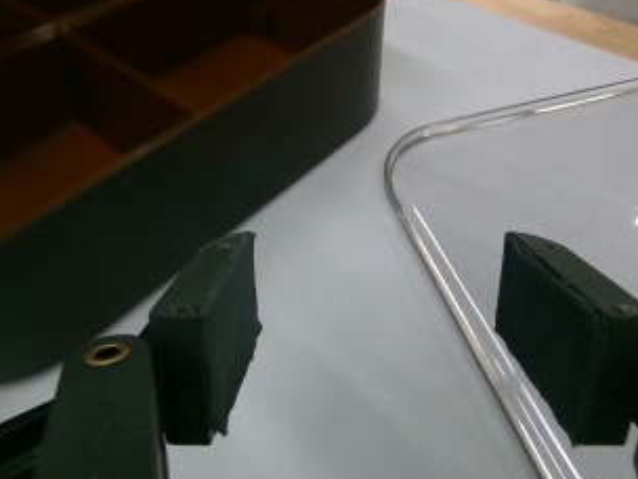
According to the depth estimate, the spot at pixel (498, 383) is 15.9 centimeters from the camera.
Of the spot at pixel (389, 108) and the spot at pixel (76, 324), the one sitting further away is the spot at pixel (389, 108).
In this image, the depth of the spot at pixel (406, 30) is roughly 31.9 centimeters.
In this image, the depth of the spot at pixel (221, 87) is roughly 28.2 centimeters.
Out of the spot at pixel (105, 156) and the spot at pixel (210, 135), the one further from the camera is the spot at pixel (105, 156).
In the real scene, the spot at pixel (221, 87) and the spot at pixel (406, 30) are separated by 13.8 centimeters, point to point.
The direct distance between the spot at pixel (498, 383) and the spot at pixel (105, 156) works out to 21.9 centimeters.
